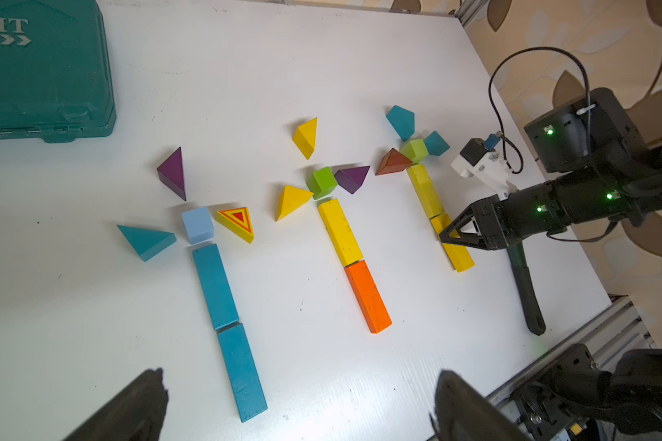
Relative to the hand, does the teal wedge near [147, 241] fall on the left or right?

left

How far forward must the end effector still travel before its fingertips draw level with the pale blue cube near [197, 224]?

22 cm

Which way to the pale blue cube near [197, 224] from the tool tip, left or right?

left

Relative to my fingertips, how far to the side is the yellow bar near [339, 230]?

right 6 cm

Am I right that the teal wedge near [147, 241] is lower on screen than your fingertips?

no

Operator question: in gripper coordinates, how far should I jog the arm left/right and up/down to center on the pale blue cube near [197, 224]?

left 12 cm and down 5 cm

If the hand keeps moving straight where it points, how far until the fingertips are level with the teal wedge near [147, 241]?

20 cm

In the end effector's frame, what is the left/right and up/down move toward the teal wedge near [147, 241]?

left 16 cm and down 6 cm

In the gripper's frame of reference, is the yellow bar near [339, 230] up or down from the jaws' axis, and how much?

down 9 cm

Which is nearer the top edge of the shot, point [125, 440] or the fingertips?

the fingertips

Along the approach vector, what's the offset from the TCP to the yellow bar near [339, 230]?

29 cm

